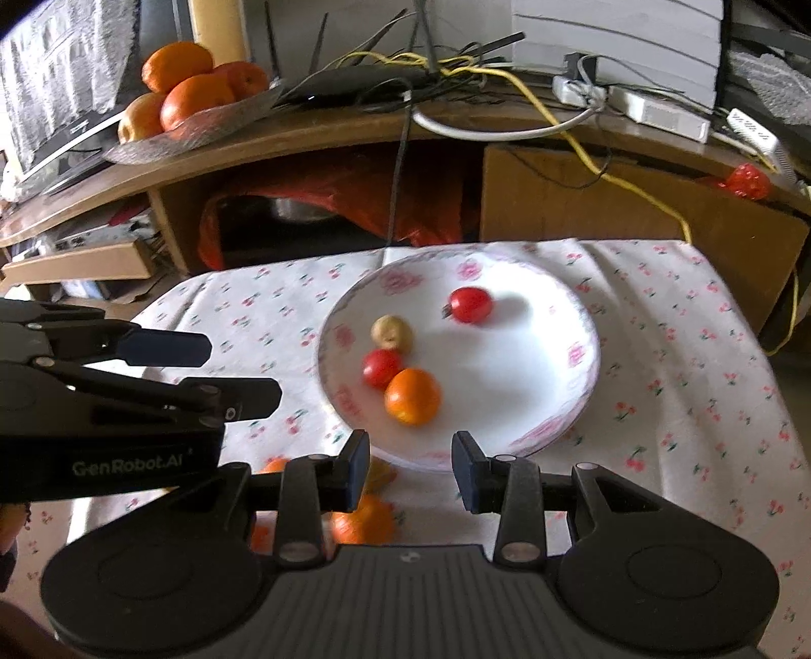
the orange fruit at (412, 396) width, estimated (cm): 3.2
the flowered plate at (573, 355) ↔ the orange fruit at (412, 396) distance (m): 0.106
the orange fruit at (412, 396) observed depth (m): 0.205
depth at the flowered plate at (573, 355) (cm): 22.4
